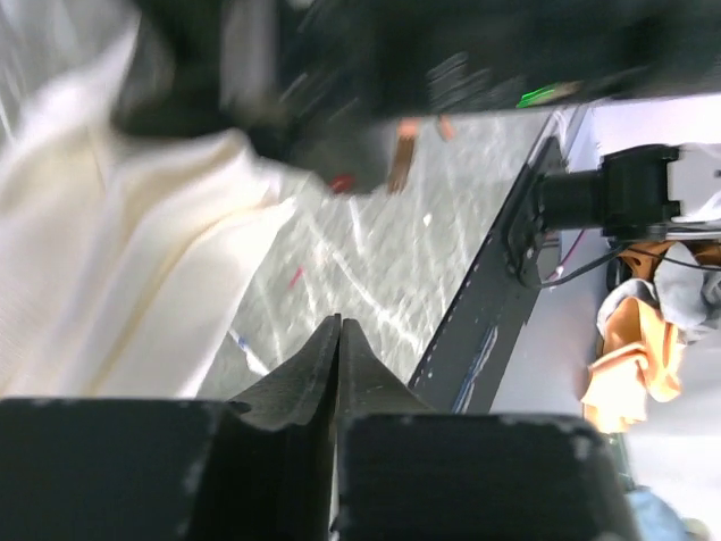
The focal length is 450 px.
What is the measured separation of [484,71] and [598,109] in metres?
0.721

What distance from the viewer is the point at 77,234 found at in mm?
164

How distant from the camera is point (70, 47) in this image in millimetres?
163

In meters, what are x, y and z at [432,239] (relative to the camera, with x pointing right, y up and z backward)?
(0.056, 0.024, -0.347)

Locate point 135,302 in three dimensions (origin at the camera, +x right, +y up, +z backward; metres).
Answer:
(-0.090, -0.013, -0.176)

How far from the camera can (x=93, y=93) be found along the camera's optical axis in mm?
168

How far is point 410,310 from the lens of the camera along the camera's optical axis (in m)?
0.326

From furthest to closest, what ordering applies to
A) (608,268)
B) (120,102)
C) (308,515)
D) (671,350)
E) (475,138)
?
1. (608,268)
2. (671,350)
3. (475,138)
4. (120,102)
5. (308,515)

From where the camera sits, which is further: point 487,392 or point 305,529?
point 487,392

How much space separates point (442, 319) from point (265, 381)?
11.38 inches

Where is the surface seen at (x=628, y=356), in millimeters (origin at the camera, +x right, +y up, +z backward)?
(417, -133, -686)

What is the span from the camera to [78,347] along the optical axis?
163 millimetres

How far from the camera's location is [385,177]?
0.129m

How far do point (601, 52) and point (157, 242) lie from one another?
0.165m

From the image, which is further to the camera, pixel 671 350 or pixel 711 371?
pixel 711 371

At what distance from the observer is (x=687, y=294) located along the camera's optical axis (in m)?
0.741

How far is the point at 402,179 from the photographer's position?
316 mm

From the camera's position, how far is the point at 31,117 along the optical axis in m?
0.154

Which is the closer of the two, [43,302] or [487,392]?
[43,302]

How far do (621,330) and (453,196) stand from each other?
1.729 ft

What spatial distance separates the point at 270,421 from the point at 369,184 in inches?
3.38

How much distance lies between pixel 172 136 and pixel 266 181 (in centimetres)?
5.8

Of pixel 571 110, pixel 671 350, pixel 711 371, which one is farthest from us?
pixel 711 371
